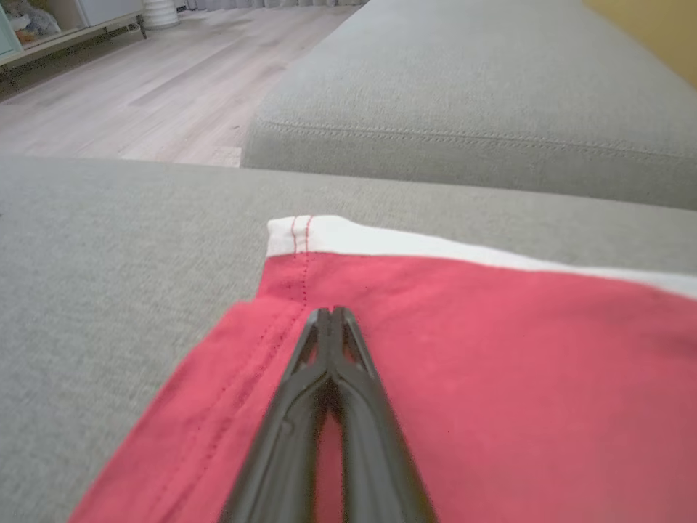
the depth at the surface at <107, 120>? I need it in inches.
53.1 in
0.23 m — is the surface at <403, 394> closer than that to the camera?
yes
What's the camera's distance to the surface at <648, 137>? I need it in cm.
35.4 cm
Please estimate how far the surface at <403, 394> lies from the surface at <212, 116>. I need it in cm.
143.8 cm
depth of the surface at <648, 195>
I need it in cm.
35.4 cm
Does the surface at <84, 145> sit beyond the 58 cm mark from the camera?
yes
